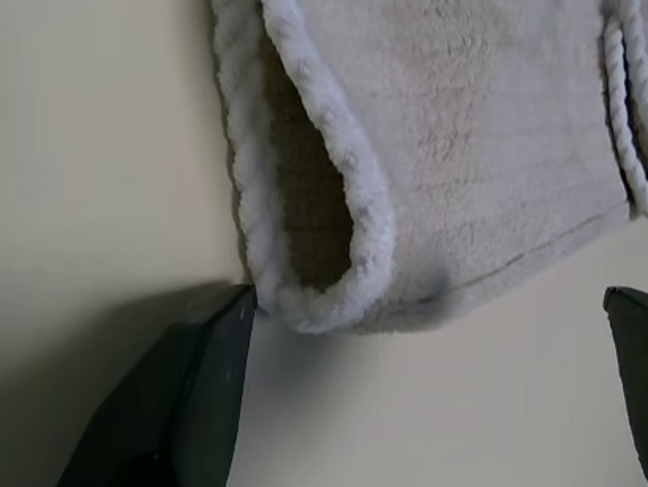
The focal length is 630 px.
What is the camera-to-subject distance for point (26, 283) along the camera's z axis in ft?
0.354

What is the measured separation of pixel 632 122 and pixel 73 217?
0.906 ft

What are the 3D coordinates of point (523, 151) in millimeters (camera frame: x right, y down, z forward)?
(72, -33, 218)

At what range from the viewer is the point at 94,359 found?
114 millimetres

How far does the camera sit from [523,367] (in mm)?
227

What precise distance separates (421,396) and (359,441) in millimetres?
29

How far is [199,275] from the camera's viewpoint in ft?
0.433

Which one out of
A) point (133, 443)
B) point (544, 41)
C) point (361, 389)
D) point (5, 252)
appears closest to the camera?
point (133, 443)

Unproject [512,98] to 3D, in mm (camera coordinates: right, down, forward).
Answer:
(67, -51, 215)

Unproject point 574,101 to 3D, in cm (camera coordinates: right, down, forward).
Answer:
(11.1, -6.2, 26.6)

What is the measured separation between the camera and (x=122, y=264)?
0.395ft

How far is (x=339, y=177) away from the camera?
5.81 inches

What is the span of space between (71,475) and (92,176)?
0.200 feet

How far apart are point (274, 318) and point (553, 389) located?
0.493 ft

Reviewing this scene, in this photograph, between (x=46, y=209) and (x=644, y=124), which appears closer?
(x=46, y=209)

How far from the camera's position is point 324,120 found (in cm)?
12.5

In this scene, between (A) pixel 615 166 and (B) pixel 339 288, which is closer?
(B) pixel 339 288

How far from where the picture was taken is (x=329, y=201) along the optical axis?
145 millimetres

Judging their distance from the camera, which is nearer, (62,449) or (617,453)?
(62,449)

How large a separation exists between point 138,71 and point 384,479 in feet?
0.385

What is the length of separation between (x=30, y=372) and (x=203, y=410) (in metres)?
0.034

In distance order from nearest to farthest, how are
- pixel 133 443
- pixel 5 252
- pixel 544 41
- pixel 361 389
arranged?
pixel 133 443 → pixel 5 252 → pixel 361 389 → pixel 544 41

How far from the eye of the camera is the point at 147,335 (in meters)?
0.122
